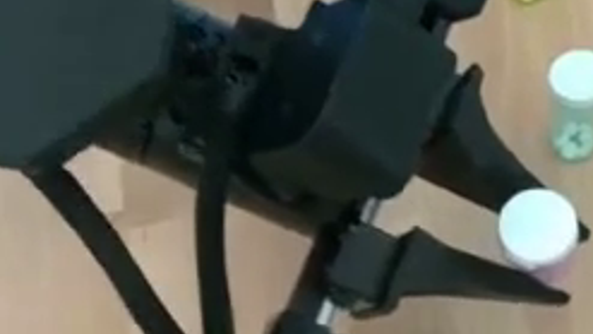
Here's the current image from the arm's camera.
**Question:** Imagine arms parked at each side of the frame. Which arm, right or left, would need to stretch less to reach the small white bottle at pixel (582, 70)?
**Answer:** right

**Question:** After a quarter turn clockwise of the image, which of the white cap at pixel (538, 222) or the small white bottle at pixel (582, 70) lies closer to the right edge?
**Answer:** the small white bottle

